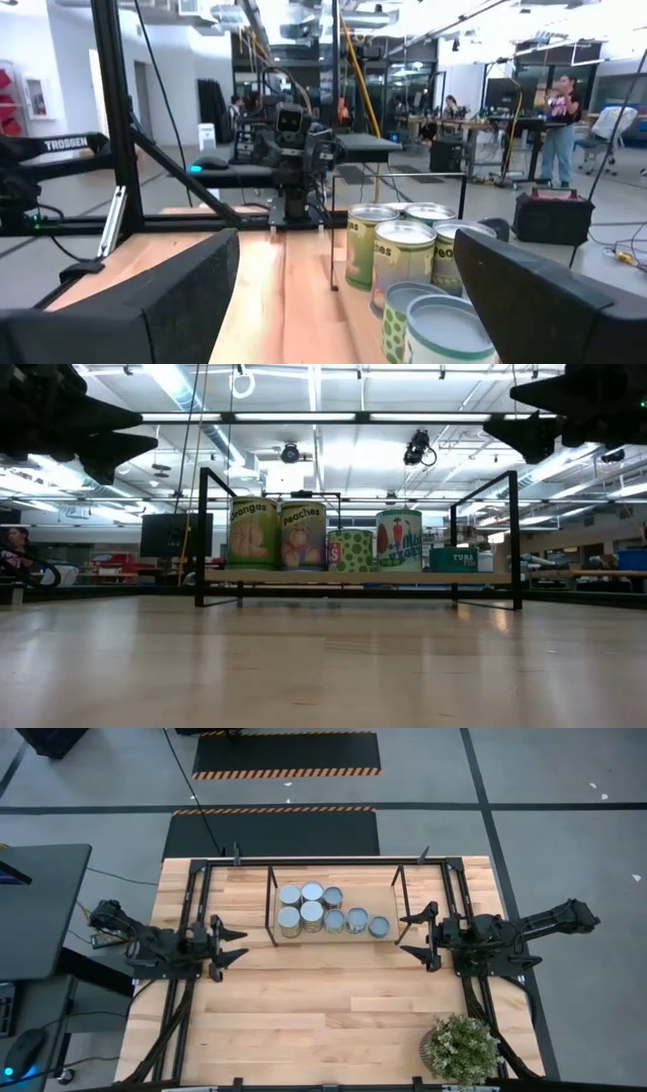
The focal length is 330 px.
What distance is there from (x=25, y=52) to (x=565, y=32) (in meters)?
7.309

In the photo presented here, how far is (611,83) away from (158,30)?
6562mm

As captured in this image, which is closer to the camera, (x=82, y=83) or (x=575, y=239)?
(x=575, y=239)

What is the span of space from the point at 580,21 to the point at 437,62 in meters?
1.873

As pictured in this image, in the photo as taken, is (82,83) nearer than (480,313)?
No

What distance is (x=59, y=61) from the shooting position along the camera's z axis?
4.389 metres

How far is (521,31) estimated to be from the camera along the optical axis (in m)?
4.662

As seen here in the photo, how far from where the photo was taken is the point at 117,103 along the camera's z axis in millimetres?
652

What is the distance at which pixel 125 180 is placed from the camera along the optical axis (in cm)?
68.5

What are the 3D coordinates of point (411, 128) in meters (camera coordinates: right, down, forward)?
(1.400, -0.848, 5.036)

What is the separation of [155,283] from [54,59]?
576.7 centimetres

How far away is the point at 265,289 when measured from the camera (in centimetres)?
50.7

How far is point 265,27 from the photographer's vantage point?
466.6 centimetres

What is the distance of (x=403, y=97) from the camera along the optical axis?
16.490ft

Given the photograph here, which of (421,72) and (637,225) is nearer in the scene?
(637,225)

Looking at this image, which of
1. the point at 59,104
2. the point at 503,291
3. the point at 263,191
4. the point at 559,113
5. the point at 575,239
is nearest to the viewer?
the point at 503,291

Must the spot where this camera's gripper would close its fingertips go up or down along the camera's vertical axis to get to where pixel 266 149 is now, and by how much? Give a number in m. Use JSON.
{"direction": "up", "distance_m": 0.076}

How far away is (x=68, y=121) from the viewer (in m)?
4.522

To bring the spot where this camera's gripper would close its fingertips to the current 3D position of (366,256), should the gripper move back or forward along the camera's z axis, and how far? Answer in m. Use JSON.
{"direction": "forward", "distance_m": 0.301}

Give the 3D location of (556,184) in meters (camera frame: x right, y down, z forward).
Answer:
(2.749, -0.005, 3.781)

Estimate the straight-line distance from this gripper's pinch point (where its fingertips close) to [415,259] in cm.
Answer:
25.1

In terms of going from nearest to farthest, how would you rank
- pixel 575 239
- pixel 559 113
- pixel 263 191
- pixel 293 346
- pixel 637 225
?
pixel 293 346 < pixel 263 191 < pixel 575 239 < pixel 637 225 < pixel 559 113

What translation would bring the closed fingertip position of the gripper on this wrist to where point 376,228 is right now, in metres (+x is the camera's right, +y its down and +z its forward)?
(0.053, 0.032, 0.265)

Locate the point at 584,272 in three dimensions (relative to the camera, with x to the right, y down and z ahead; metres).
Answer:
(1.739, 0.586, 2.139)

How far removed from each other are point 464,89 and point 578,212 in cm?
296.8

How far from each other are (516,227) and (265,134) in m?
2.651

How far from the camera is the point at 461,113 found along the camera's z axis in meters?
4.595
